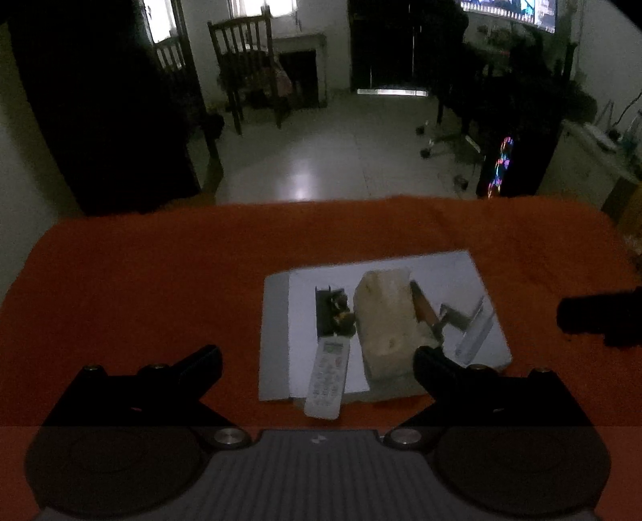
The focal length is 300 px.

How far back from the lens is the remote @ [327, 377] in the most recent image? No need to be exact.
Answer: 0.42 m
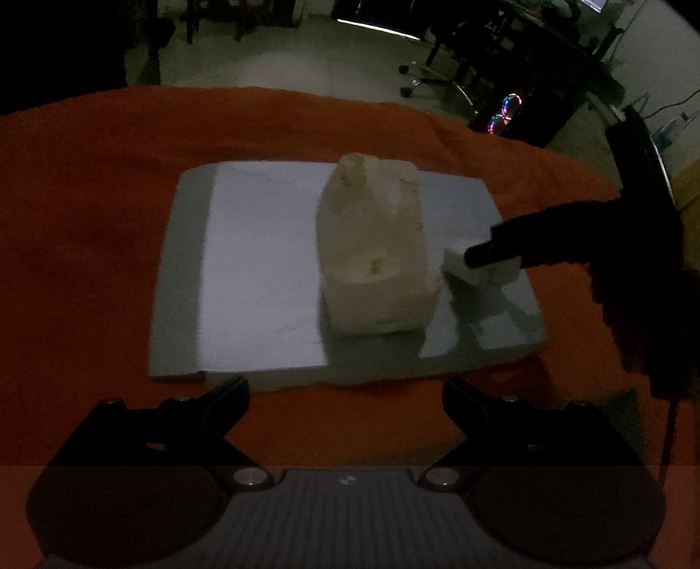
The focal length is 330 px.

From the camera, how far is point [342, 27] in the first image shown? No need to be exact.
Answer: 1.91 m
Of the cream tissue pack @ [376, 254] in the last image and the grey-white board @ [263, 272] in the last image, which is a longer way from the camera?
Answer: the grey-white board
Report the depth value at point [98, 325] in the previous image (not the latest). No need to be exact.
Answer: 0.50 m
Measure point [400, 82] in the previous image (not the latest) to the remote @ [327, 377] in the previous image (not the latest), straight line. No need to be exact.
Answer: 2.90 m
